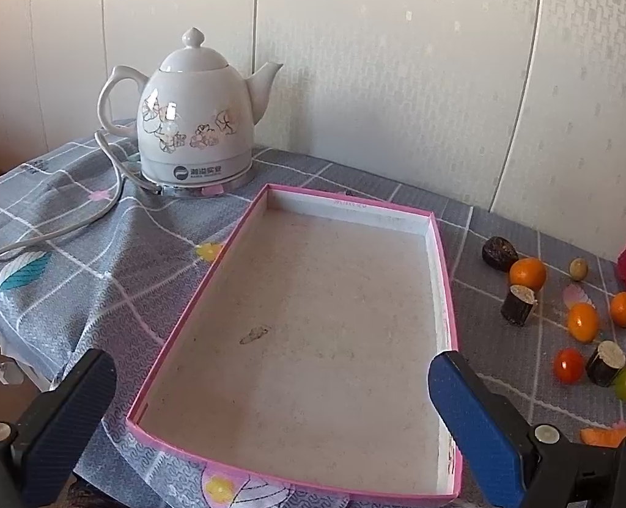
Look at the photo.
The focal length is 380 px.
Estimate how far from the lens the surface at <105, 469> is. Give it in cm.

The depth is 19.5 centimetres.

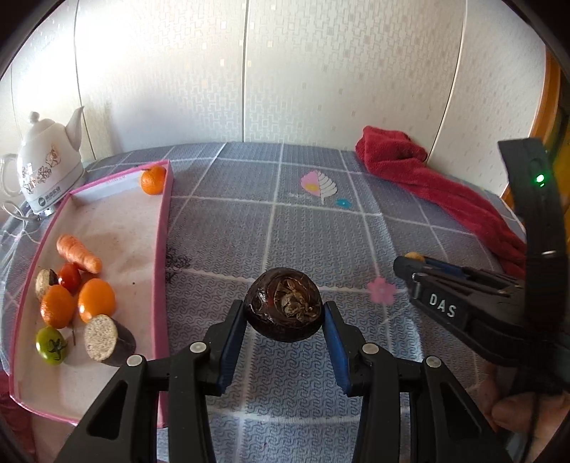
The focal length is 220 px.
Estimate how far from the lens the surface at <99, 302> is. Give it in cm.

The depth is 11.7 centimetres.

